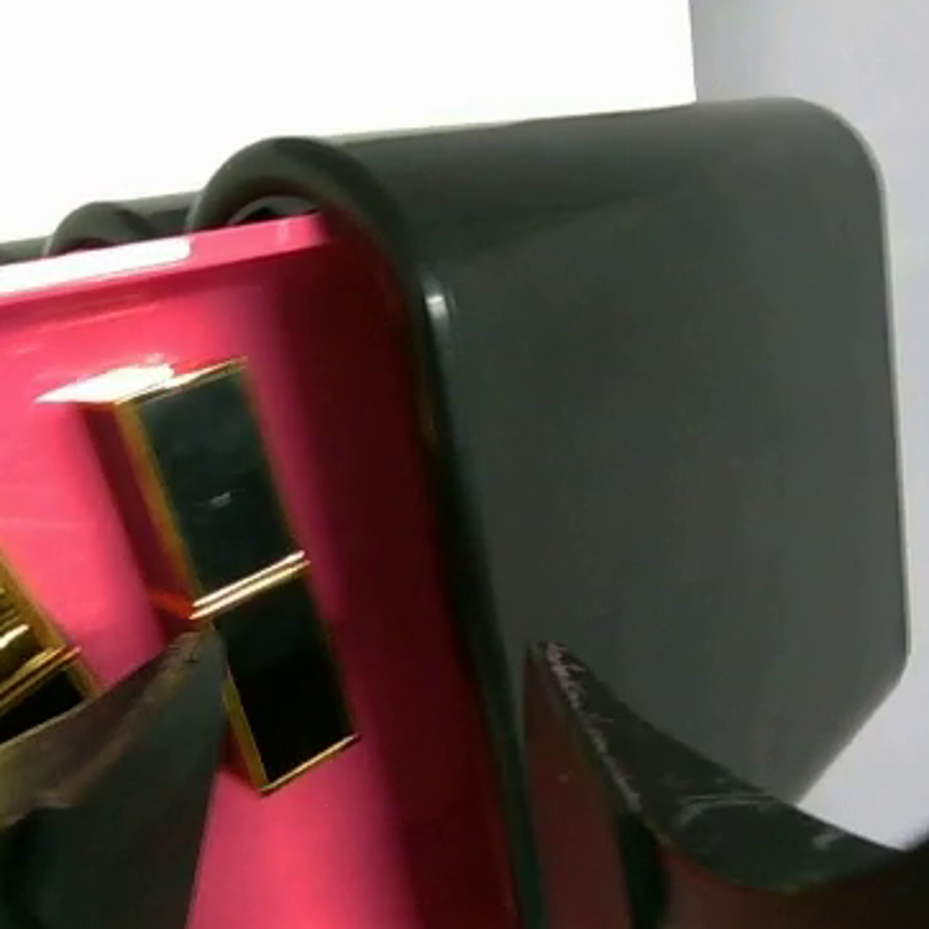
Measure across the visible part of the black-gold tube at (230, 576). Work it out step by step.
Real size ~ 7.0 cm
Edge pixels: (163, 386), (299, 770)
Size in pixels = sqrt((299 - 163)**2 + (770 - 386)**2) = 407 px
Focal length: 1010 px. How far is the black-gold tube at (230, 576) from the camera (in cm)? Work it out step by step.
Depth = focal length * real size / size in pixels = 1010 * 7.0 / 407 = 17.4 cm
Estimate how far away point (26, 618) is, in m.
0.153
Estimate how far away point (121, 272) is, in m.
0.144
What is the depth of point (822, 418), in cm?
25.3
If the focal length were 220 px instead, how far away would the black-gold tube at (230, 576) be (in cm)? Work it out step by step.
Depth = focal length * real size / size in pixels = 220 * 7.0 / 407 = 3.8 cm
